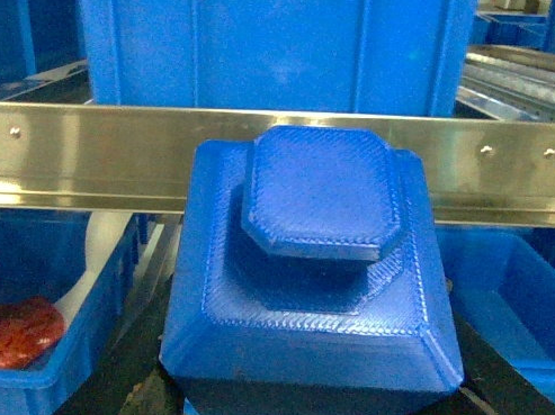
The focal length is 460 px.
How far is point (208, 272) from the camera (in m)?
0.065
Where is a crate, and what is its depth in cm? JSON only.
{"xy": [215, 8], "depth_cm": 35.1}
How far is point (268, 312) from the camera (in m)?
0.063
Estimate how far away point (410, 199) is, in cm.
7.2
